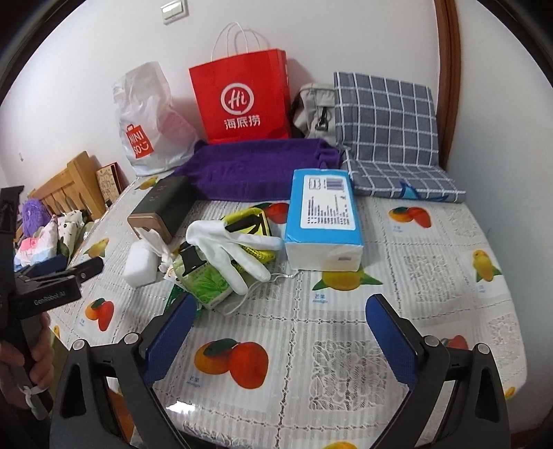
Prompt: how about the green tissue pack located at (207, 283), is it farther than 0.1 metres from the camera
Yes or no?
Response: yes

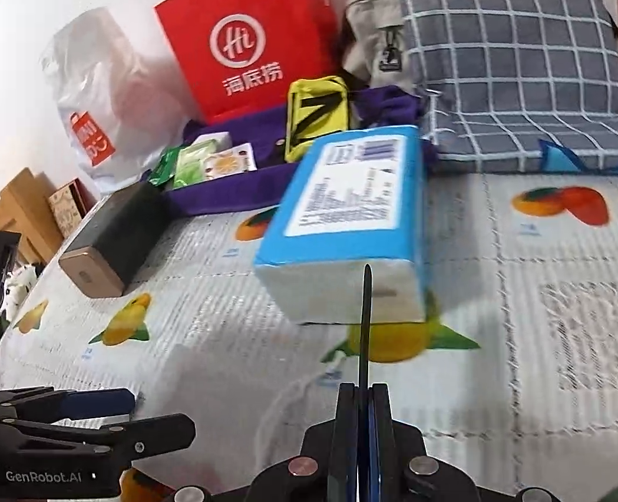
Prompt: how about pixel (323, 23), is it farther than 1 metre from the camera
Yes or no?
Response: no

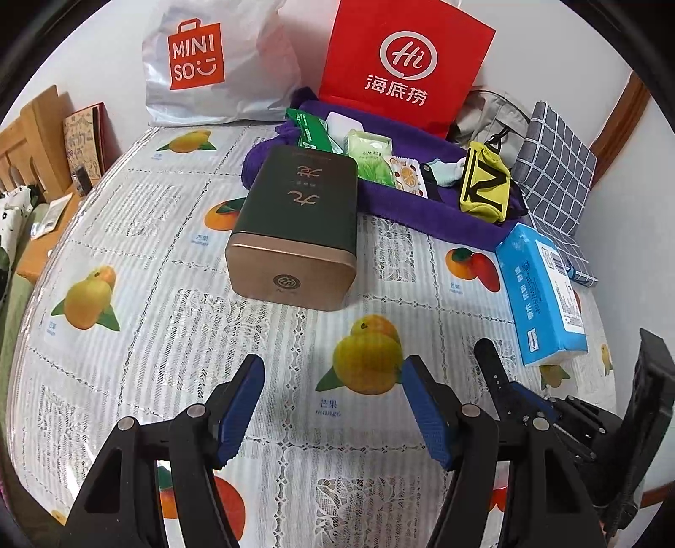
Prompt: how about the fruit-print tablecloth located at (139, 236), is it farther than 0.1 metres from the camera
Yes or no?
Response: yes

